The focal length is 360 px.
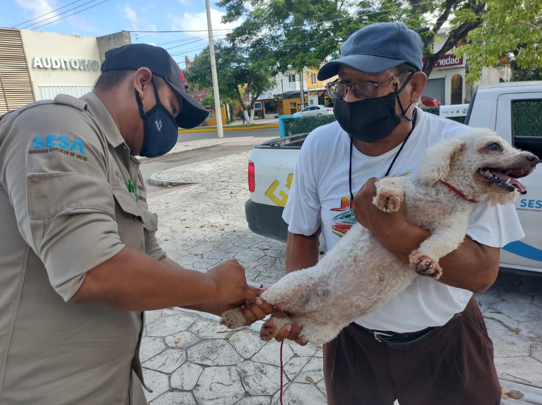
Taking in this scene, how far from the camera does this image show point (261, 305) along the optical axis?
5.68 ft

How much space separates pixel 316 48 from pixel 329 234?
21852mm

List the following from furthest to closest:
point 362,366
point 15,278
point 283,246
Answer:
point 283,246 > point 362,366 > point 15,278

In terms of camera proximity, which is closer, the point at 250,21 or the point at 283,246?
the point at 283,246

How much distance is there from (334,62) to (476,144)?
71cm

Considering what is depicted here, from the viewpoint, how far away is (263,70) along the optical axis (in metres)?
28.4

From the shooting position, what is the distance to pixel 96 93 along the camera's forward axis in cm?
146

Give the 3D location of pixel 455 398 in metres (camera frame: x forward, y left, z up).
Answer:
(1.63, -0.84, -0.89)

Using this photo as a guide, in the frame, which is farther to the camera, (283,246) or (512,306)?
(283,246)

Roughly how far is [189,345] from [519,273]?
10.9 feet

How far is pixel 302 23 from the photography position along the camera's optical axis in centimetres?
2256

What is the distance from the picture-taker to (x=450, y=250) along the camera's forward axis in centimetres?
136

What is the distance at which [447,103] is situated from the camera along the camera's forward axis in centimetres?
2930

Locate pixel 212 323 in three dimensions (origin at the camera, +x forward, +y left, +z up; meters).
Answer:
(3.89, 0.63, -1.30)

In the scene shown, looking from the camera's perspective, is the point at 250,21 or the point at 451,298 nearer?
the point at 451,298

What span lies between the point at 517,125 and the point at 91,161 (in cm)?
524

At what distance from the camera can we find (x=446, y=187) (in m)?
1.52

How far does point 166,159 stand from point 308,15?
507 inches

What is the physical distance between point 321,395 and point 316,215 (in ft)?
5.59

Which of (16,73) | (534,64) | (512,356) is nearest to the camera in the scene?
(512,356)

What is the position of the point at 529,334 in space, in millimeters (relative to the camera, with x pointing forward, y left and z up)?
(3283, -2359, -1200)

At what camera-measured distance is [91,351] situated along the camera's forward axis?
4.15 feet

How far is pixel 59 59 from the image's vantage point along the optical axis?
2081cm
